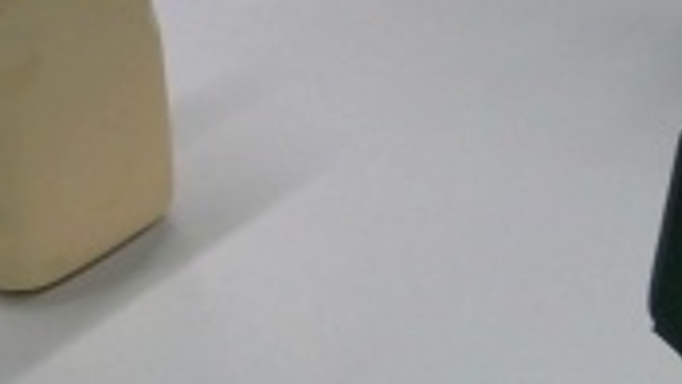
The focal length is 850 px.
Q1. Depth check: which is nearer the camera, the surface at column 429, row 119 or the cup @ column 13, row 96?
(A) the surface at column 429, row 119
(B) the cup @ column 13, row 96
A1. (B)

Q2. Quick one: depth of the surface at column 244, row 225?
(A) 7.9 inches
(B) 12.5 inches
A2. (B)

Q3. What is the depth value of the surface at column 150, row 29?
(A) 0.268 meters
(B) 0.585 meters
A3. (A)

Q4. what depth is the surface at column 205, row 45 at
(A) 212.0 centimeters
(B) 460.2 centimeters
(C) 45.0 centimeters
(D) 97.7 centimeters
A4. (C)

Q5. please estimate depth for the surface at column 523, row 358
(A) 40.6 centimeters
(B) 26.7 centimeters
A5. (B)

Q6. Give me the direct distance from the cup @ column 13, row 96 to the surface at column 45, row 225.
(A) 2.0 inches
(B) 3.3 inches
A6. (A)

